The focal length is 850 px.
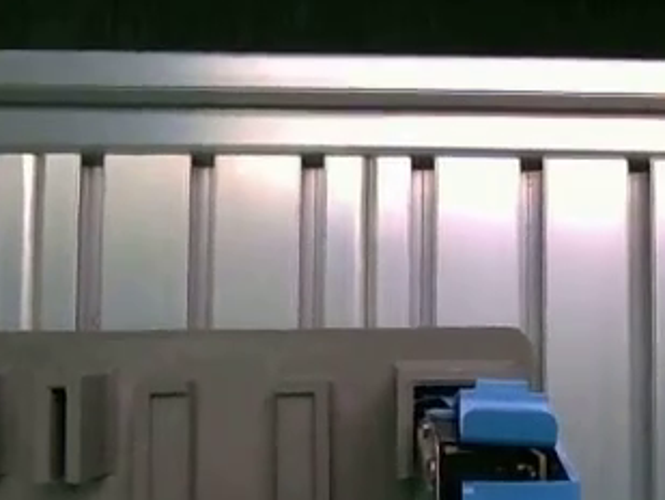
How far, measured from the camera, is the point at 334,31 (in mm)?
1182

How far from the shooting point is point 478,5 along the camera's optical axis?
116.8 cm

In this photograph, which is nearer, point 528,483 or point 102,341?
point 528,483

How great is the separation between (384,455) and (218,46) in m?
0.982

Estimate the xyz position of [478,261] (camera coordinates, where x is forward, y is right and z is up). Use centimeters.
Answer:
(30.6, 5.3, -0.4)

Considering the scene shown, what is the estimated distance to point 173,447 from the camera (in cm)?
29.2

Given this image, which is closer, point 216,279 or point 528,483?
point 528,483

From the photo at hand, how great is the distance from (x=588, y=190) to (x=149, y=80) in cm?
16.4

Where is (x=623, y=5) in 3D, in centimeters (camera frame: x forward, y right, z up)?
(114.9, 39.8, 33.5)

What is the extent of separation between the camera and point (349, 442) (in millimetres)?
293

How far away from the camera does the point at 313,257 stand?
31.4 centimetres

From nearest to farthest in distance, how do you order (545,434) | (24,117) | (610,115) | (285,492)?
1. (545,434)
2. (285,492)
3. (610,115)
4. (24,117)

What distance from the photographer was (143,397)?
29.3cm

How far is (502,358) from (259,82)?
0.133m

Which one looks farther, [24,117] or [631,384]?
[24,117]

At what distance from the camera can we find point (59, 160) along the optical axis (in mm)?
325

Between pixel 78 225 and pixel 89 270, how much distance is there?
17mm

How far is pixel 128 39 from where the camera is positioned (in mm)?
1211

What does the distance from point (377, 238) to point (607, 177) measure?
0.287ft

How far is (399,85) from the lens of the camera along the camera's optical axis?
31.5 cm

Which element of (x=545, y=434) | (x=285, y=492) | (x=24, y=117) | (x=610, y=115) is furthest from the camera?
(x=24, y=117)

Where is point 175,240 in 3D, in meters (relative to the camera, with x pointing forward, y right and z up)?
(0.317, -0.055, 0.003)

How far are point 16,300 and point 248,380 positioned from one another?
8.9 centimetres
